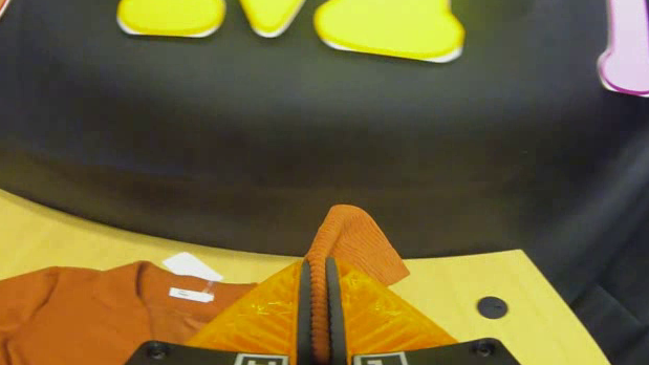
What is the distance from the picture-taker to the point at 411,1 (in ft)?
0.882

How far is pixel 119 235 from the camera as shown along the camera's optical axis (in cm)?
46.4

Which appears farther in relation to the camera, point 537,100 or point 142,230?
point 142,230

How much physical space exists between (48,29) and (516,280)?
2.533 feet

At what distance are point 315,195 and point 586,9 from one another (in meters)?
0.455

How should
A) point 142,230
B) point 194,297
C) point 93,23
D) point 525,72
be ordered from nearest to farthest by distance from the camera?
point 93,23 → point 525,72 → point 194,297 → point 142,230

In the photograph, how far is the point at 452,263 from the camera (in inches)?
20.65

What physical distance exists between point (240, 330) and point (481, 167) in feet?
1.266

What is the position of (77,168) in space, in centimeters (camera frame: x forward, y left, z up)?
(35.2, 32.1, 0.2)

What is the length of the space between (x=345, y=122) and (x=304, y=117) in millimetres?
42

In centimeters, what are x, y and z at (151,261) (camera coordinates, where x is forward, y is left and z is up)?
(43.8, 25.0, -14.5)

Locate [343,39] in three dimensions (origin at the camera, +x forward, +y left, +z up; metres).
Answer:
(0.284, -0.018, 0.150)

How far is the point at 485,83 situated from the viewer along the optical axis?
12.67 inches

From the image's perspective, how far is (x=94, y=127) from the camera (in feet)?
1.032

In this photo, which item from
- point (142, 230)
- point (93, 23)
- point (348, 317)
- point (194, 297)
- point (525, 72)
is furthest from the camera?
point (142, 230)

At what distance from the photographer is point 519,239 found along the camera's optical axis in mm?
527

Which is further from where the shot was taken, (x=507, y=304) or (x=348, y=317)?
(x=507, y=304)

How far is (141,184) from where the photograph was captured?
373 mm

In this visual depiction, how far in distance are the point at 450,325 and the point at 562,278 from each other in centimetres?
45.6

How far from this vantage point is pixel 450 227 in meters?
0.472

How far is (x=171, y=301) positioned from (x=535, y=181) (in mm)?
537

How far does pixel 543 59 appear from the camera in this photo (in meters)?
0.313

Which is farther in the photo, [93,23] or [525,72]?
[525,72]
